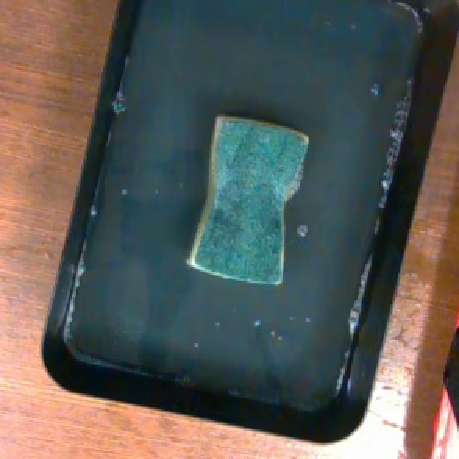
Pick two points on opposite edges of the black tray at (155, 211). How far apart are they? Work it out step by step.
Actual size ≈ 20.1 cm
Edges: (88, 143), (411, 215)
Apparent size = √((411 − 88)² + (215 − 143)²) = 331 px
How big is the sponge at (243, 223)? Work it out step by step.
Actual size ≈ 9.6 cm
Edges: (233, 280), (264, 122)
Apparent size = √((264 − 233)² + (280 − 122)²) = 161 px
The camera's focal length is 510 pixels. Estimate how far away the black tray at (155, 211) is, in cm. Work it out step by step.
Distance = focal length × actual size ÷ apparent size = 510 × 20.1 ÷ 331 = 31.0 cm
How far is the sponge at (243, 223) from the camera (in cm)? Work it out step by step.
Distance = focal length × actual size ÷ apparent size = 510 × 9.6 ÷ 161 = 30.4 cm
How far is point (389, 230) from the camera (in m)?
0.32
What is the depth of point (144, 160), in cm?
31.5
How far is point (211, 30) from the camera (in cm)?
31.4
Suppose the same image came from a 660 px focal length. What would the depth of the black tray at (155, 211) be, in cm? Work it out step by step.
Distance = focal length × actual size ÷ apparent size = 660 × 20.1 ÷ 331 = 40.1 cm
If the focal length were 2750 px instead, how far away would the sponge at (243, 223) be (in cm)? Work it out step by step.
Distance = focal length × actual size ÷ apparent size = 2750 × 9.6 ÷ 161 = 164.0 cm
